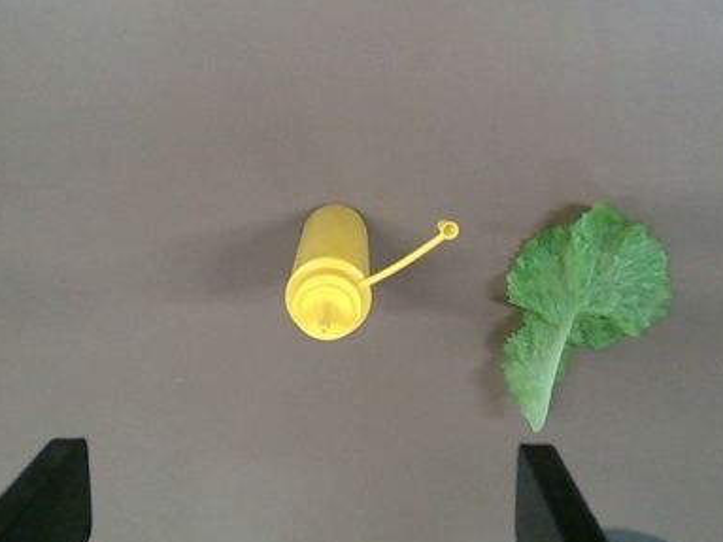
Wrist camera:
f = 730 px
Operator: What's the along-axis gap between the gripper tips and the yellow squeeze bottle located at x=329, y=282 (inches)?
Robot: 9.1 inches
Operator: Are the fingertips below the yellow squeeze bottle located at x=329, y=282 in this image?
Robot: yes
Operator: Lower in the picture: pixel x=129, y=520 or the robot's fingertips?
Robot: pixel x=129, y=520
